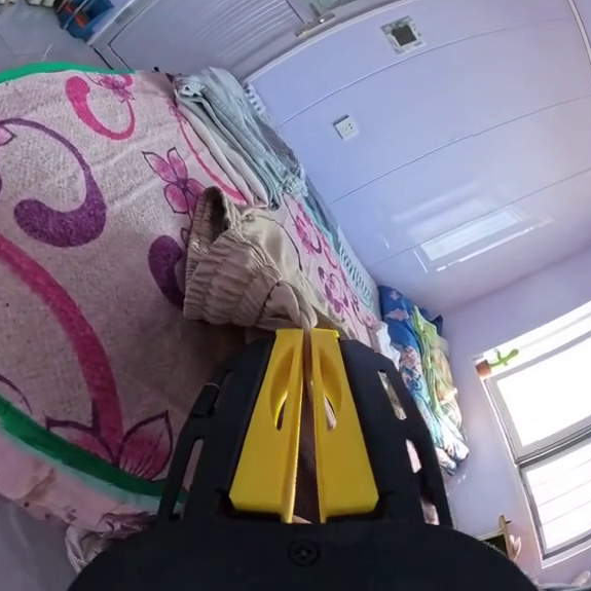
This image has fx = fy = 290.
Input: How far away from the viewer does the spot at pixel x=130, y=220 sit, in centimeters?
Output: 41.6 centimeters.
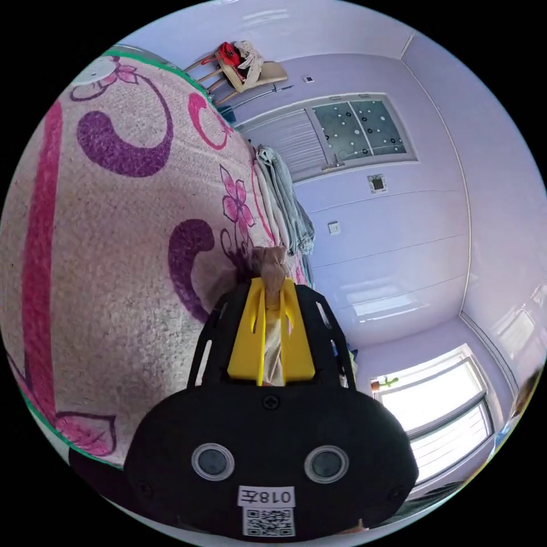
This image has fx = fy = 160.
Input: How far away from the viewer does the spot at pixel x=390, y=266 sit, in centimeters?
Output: 226.1 centimeters.
